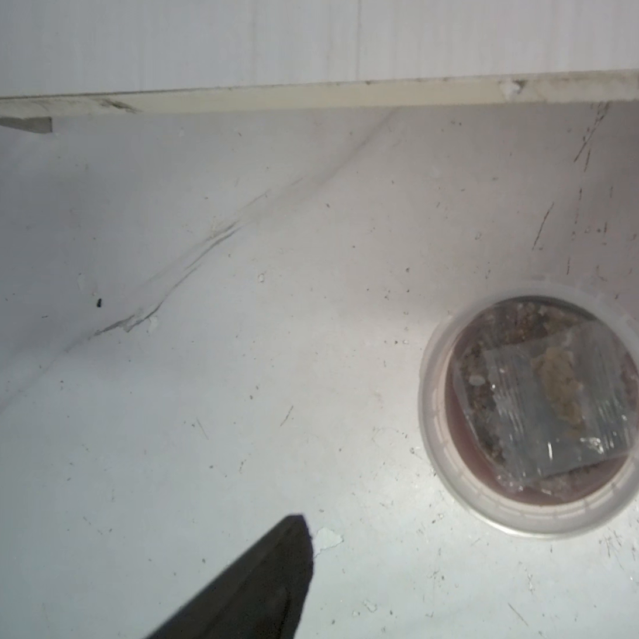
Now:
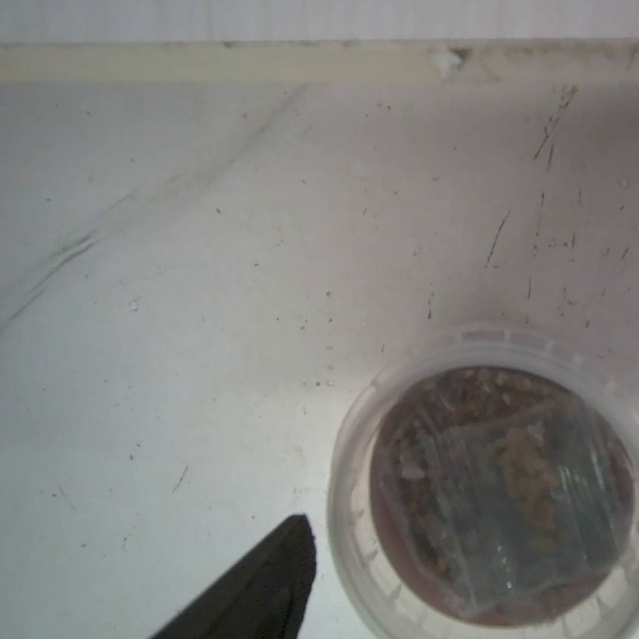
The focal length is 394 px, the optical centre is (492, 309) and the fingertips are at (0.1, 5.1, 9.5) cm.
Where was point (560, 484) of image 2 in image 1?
[584, 389]
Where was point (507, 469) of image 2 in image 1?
[546, 377]
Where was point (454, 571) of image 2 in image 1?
[505, 455]
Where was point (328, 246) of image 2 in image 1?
[409, 232]
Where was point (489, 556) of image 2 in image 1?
[531, 445]
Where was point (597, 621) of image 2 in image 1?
[610, 496]
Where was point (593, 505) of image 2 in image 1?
[609, 406]
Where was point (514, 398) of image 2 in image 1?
[552, 325]
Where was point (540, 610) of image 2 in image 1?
[567, 489]
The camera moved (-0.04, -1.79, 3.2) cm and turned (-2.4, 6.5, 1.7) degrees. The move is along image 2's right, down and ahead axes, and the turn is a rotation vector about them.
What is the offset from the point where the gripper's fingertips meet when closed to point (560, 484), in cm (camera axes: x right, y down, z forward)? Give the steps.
In image 1: (584, 389)
Lens distortion: small
With the camera's turn undone = (584, 389) rotated by (2.4, -6.5, -1.7) degrees = (539, 369)
Disparity in y = 369 - 484 = -115 px
Pixels from centre = 369 - 309 = 60 px
Depth = (focal length * move down - pixels from centre * move ahead) / disparity = (394 * (-1.79) - 60 * 3.2) / (-115) = (-705.26 - 192) / (-115) = -897.26 / (-115) = 7.8 cm
Right of the camera: about 1.3 cm
Down from the camera: about 3.2 cm
Offset = (right, down, depth) - fingertips = (1.3, 3.2, 7.8) - (0.1, 5.1, 9.5) = (1.2, -1.9, -1.7) cm
Is that point where the fingertips would close? no
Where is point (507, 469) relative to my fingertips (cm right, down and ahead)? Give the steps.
In image 1: (546, 377)
Lens distortion: small
With the camera's turn undone = (546, 377) rotated by (2.4, -6.5, -1.7) degrees = (502, 359)
Disparity in y = 359 - 469 = -110 px
Pixels from centre = 359 - 309 = 50 px
Depth = (focal length * move down - pixels from centre * move ahead) / disparity = (394 * (-1.79) - 50 * 3.2) / (-110) = (-705.26 - 160) / (-110) = -865.26 / (-110) = 7.9 cm
Right of the camera: about 0.3 cm
Down from the camera: about 3.0 cm
Offset = (right, down, depth) - fingertips = (0.3, 3.0, 7.9) - (0.1, 5.1, 9.5) = (0.2, -2.1, -1.6) cm
Is that point where the fingertips would close? no
